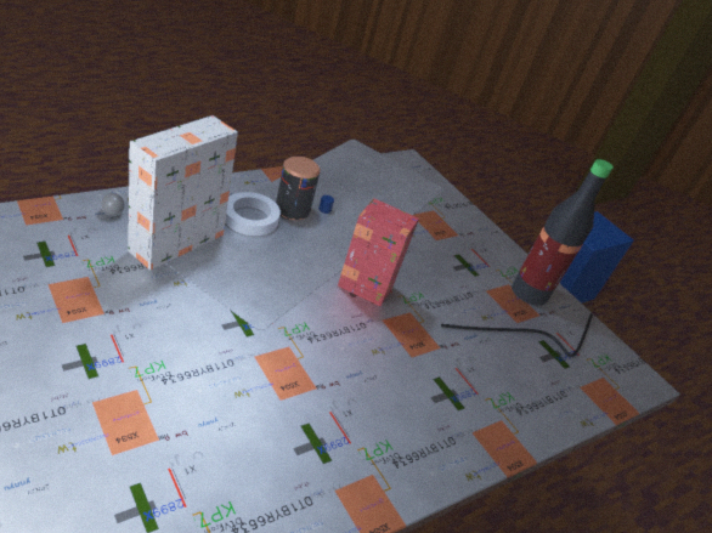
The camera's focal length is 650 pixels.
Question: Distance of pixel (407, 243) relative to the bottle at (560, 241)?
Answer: Around 28.7 centimeters.

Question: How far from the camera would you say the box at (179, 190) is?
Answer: Around 104.6 centimeters.

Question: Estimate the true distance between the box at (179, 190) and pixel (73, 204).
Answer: Around 28.0 centimeters.

